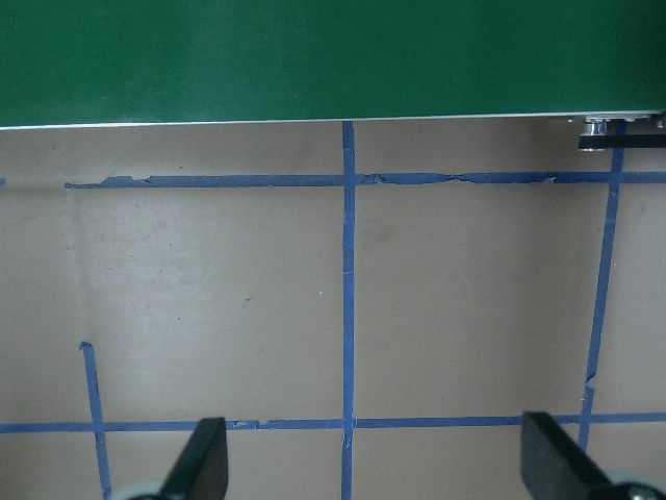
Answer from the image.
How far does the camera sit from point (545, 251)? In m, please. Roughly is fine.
roughly 0.44m
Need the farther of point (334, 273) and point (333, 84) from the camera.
point (334, 273)
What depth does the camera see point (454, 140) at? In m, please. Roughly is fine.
roughly 0.42m
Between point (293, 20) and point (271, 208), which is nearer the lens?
point (293, 20)
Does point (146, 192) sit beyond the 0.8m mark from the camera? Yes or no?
no
